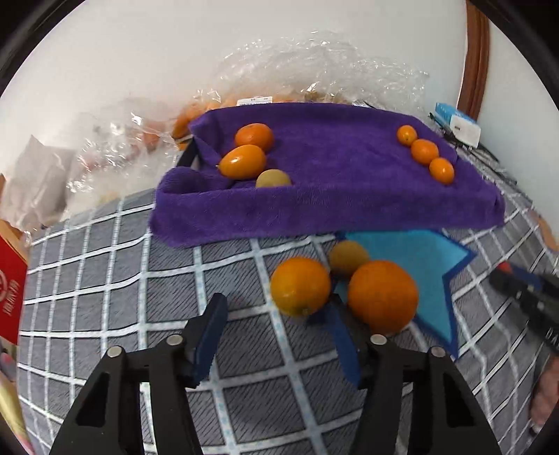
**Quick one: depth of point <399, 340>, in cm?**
10

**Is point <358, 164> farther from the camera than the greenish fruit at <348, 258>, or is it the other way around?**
point <358, 164>

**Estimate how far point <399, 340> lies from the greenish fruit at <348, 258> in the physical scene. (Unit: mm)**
61

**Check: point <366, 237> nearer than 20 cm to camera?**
yes

